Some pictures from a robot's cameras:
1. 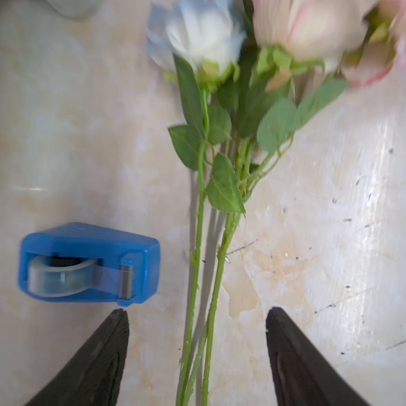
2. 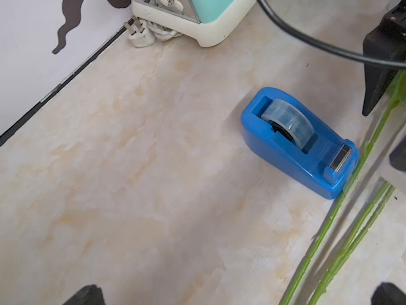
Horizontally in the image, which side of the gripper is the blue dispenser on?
right

